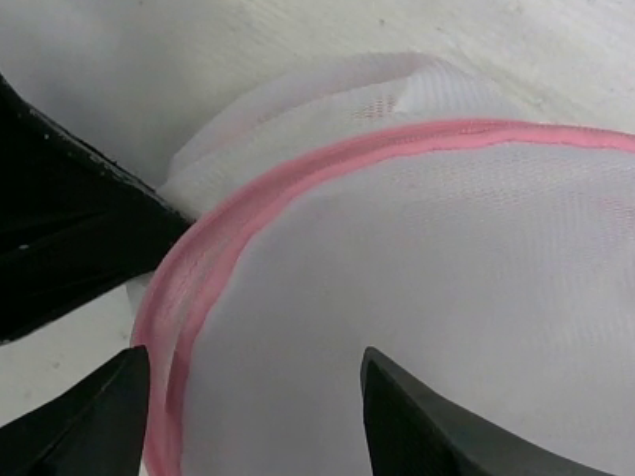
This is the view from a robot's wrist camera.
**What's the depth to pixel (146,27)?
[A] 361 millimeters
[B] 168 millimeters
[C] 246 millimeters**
[C]

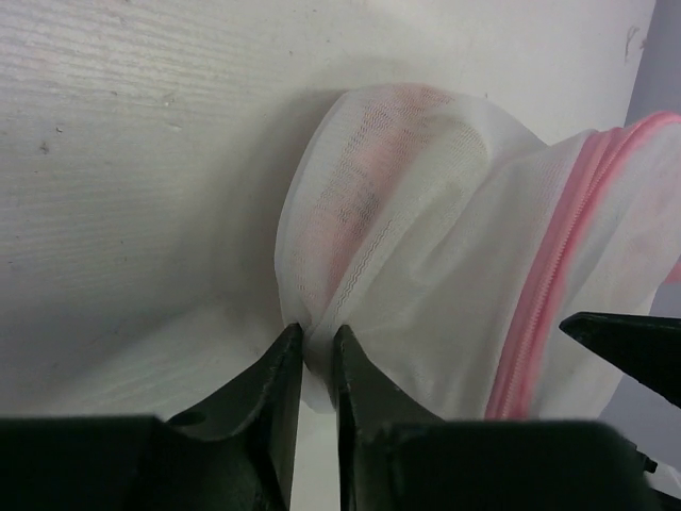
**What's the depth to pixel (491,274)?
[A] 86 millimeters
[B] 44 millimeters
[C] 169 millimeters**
[C]

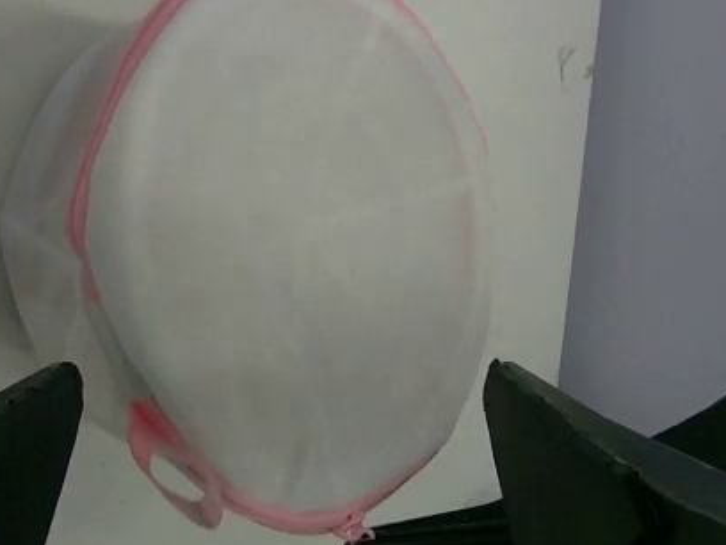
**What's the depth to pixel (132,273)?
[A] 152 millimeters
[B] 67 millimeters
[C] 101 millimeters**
[A]

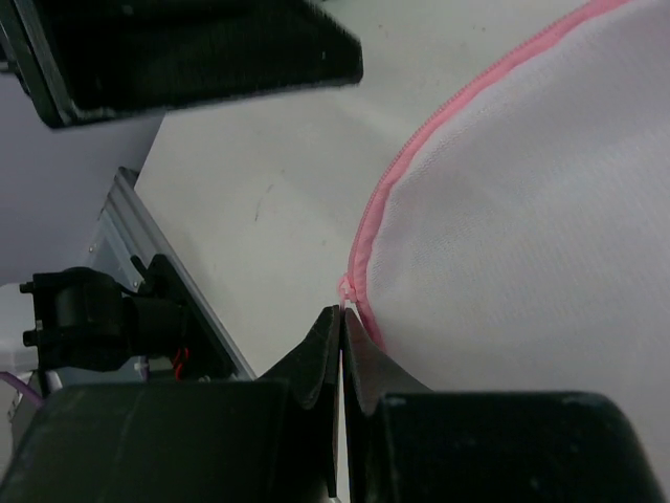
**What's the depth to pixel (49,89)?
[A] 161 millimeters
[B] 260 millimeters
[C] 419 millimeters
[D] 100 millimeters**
[D]

